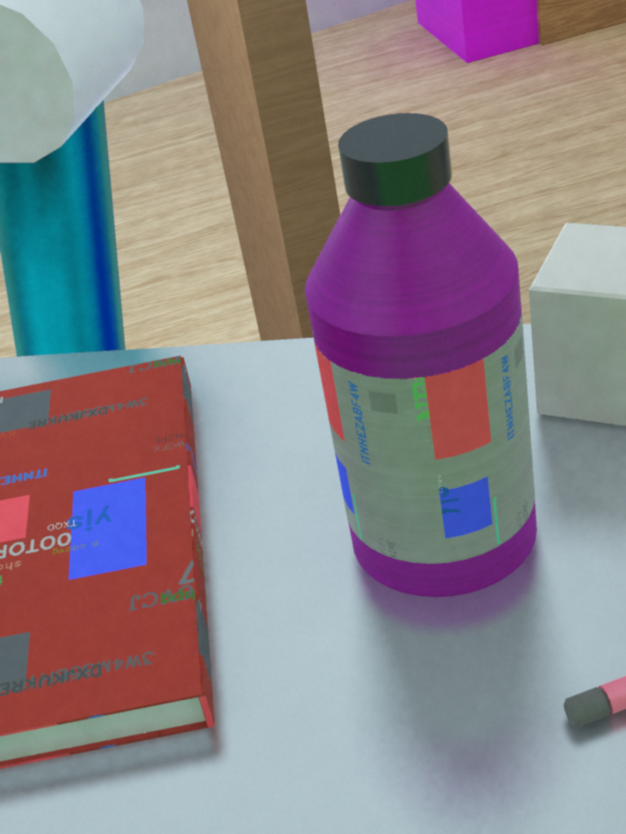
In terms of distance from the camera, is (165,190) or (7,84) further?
(165,190)

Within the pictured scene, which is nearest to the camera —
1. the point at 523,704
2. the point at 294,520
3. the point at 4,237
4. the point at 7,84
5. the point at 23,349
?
the point at 523,704

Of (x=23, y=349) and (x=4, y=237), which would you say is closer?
(x=4, y=237)

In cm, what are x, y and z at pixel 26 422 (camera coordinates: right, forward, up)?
(-11.1, 50.1, -0.2)

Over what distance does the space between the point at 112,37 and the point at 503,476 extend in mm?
270

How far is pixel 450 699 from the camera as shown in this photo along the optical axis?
37.8 cm

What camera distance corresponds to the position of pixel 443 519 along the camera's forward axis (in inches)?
15.39

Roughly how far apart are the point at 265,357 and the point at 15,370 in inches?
4.40

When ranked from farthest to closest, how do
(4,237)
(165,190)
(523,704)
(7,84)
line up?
(165,190), (4,237), (7,84), (523,704)

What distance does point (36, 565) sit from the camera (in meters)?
0.432

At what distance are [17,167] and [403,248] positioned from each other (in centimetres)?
26.1

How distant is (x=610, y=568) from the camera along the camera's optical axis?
1.343 feet

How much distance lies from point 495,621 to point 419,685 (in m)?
0.034

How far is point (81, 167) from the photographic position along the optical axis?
56.0cm

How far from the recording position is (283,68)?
1570 mm

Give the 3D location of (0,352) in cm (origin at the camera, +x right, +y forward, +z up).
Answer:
(-63.6, 261.9, 13.2)

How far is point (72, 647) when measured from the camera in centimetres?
39.8

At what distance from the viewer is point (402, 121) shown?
35.7 cm

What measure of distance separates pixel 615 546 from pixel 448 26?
10.671ft

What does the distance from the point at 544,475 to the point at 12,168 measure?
267 mm

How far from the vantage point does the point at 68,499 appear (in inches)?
18.01

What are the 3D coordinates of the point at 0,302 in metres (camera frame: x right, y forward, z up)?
(-0.676, 2.784, 0.248)
